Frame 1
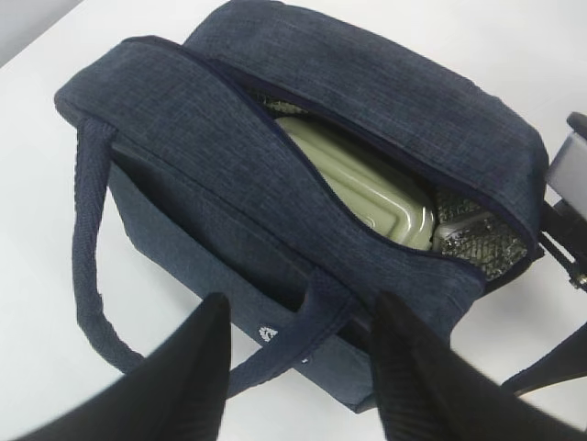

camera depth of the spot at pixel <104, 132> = 0.192 meters
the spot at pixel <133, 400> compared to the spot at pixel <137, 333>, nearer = the spot at pixel <133, 400>
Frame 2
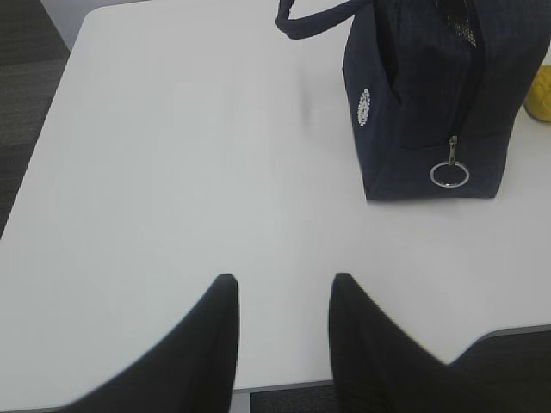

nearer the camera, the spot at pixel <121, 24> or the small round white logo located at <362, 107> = the small round white logo located at <362, 107>
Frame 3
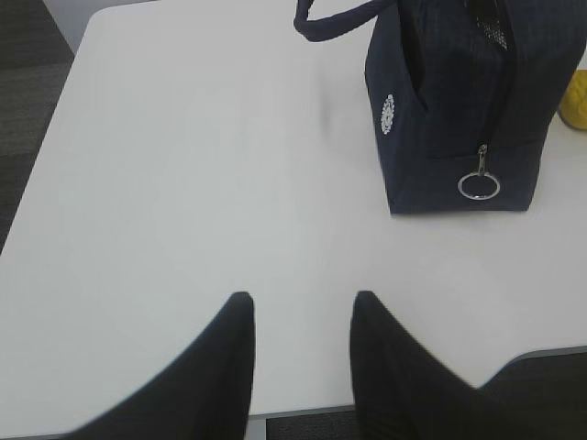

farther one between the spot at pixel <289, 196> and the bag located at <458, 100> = the spot at pixel <289, 196>
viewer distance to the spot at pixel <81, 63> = 0.528 meters
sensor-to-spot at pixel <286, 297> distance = 0.333 meters
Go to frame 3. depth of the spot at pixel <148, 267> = 0.355 meters
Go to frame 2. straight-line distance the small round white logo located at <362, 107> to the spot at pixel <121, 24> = 0.386 meters
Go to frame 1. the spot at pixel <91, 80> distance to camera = 0.207 meters
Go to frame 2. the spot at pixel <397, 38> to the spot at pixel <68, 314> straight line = 0.308 meters
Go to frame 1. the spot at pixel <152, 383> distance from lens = 0.076 meters
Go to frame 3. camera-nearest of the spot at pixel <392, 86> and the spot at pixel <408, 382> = the spot at pixel <408, 382>
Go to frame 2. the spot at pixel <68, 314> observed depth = 0.324 meters
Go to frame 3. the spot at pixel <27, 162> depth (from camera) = 1.447 meters
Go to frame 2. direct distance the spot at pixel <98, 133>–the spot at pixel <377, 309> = 0.417 meters
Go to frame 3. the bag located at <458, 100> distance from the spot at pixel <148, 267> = 0.254 meters
